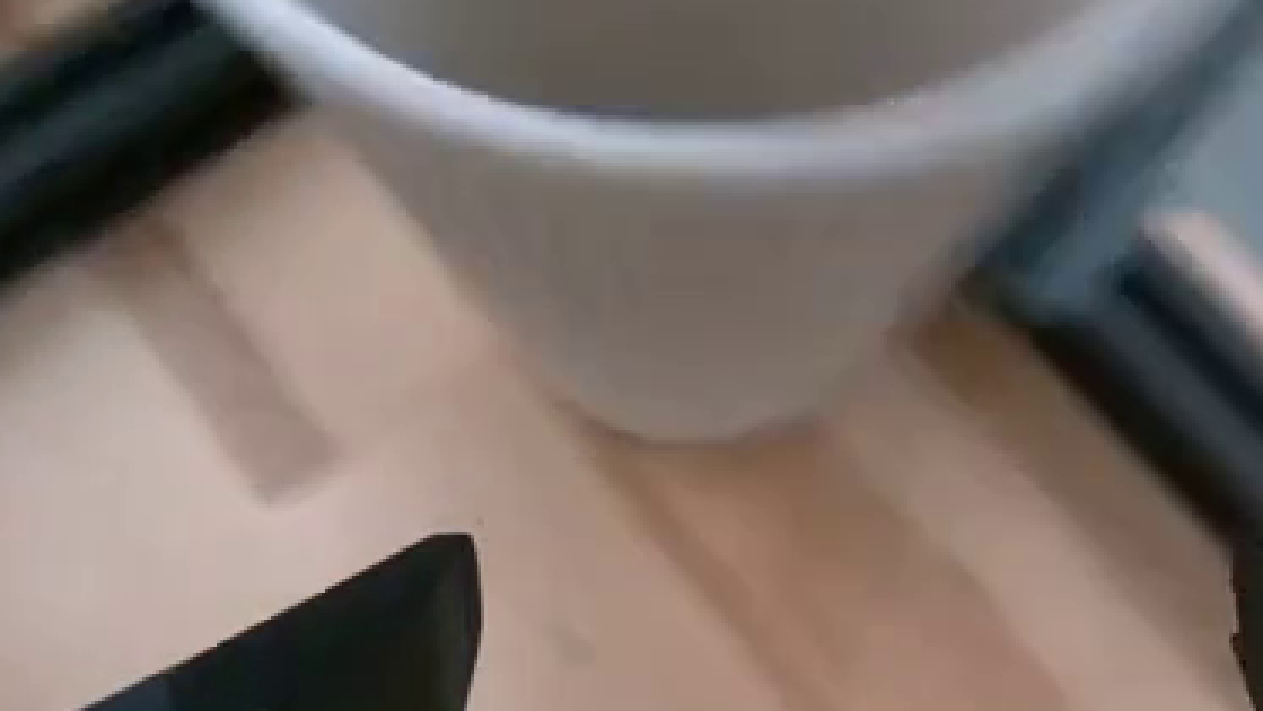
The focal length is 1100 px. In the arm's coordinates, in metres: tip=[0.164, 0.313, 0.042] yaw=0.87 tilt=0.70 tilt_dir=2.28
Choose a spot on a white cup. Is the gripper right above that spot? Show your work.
White cup: at (726, 157)
Going straight down, the gripper lands at: (789, 656)
Offset right in the picture: about -0.018 m
Offset up in the picture: about 0.017 m
Picture right, in the arm's axes = (cos(yaw), sin(yaw)) = (cos(0.87), sin(0.87)) = (0.645, 0.764)
Picture up, in the arm's axes = (-sin(yaw), cos(yaw)) = (-0.764, 0.645)
Move = offset right * picture right + offset up * picture up = -0.018 * (0.645, 0.764) + 0.017 * (-0.764, 0.645) = (-0.025, -0.003) m
Target = tip + move = (0.164, 0.313) + (-0.025, -0.003) = (0.139, 0.310) m
Distance to move = sqrt((-0.025)^2 + (-0.003)^2) = 0.025 m
Lined up (within 0.02 m)? 0.025 >= 0.02, so no
